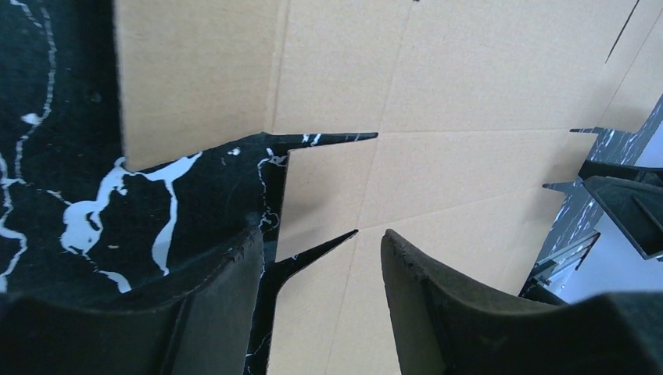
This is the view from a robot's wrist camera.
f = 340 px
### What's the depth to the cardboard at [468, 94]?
0.198 m

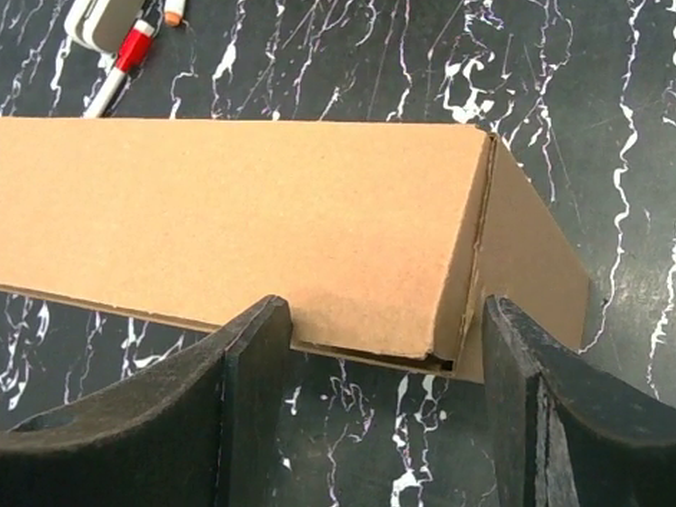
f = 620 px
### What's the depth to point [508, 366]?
0.105 m

